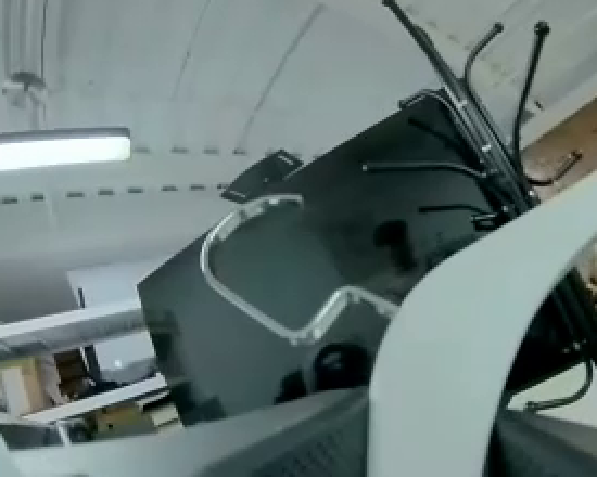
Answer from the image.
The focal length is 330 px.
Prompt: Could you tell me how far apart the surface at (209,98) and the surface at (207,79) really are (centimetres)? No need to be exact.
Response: 17

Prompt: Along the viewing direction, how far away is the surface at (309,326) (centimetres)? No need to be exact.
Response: 82

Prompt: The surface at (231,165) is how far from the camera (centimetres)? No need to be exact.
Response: 291

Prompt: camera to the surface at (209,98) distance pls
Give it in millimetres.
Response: 2160

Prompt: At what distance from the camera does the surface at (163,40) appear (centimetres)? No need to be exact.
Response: 167

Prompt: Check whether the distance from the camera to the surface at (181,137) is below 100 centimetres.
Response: no

